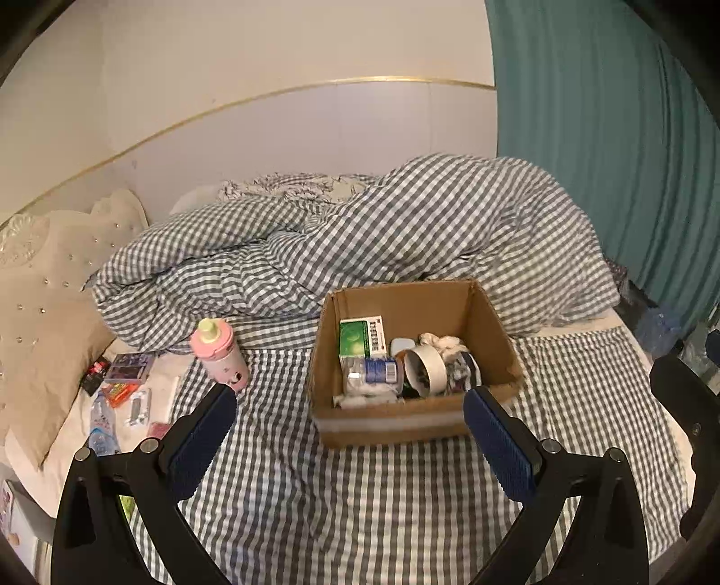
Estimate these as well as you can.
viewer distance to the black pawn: Not found.
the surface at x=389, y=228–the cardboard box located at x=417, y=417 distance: 0.288 m.
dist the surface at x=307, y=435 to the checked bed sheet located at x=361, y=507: 0.150 m.
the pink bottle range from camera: 0.428 m.
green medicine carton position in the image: x=363, y=335
